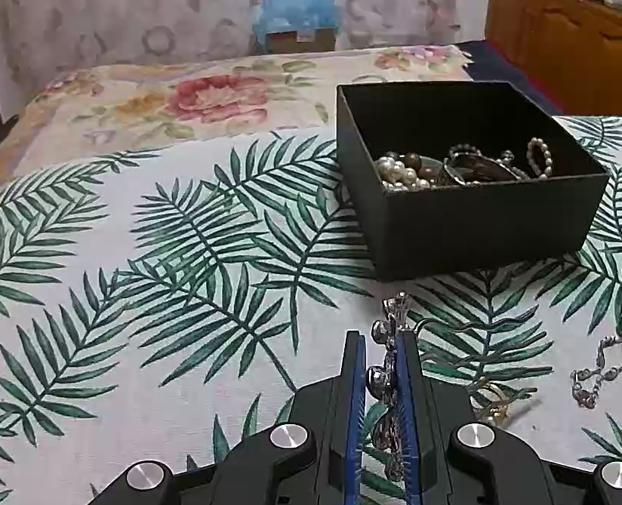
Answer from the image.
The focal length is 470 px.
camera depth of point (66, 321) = 22 centimeters.
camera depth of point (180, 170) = 32 centimeters.
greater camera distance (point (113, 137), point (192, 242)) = Point (113, 137).
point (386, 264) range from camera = 23 centimeters.
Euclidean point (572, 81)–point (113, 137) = 164 centimeters.
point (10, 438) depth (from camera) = 17 centimeters.
